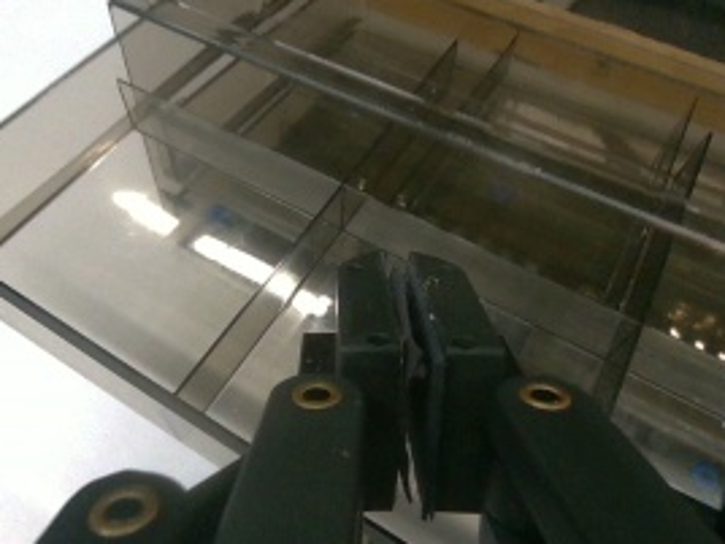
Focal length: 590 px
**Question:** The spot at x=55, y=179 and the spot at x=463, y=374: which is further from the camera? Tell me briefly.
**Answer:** The spot at x=55, y=179 is more distant.

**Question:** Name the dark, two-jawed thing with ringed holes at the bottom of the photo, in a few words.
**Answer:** A robot gripper

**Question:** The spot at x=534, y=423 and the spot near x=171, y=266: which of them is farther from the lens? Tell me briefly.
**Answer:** My answer is the spot near x=171, y=266.

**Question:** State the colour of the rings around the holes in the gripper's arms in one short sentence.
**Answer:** The rings are a brassy gold colour.

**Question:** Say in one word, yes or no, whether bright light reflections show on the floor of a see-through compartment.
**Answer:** Yes

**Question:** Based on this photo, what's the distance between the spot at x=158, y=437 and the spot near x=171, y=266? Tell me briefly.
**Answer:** The distance is about 70 mm.

